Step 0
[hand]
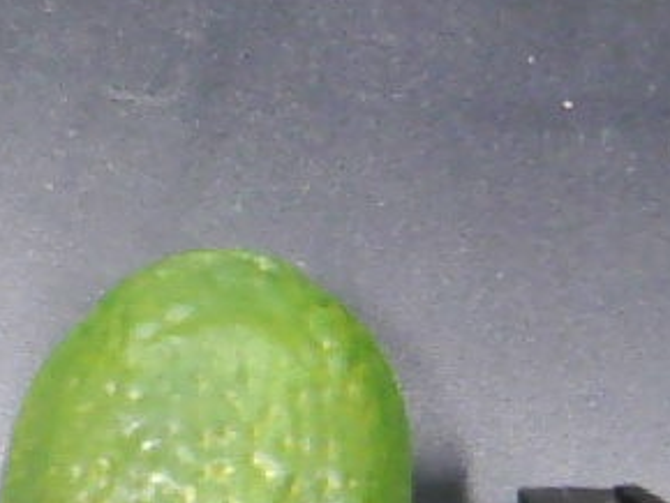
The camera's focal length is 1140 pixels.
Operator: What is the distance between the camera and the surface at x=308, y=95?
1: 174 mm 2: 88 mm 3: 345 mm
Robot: 1
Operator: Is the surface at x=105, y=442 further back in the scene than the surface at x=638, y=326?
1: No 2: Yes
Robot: 1
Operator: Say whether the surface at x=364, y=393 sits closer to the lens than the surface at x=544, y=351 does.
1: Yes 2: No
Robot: 1
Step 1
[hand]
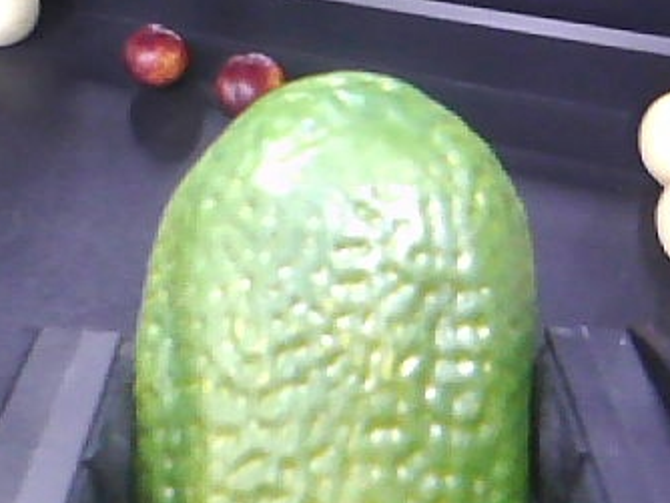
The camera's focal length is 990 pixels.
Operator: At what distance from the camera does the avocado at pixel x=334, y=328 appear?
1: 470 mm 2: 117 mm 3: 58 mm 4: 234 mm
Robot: 2
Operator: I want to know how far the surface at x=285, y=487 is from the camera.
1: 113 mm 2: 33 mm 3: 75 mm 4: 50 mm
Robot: 1
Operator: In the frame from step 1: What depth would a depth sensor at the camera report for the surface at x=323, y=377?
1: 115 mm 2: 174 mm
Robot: 1
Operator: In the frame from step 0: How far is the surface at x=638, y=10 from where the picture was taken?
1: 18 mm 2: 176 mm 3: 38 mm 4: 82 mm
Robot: 2
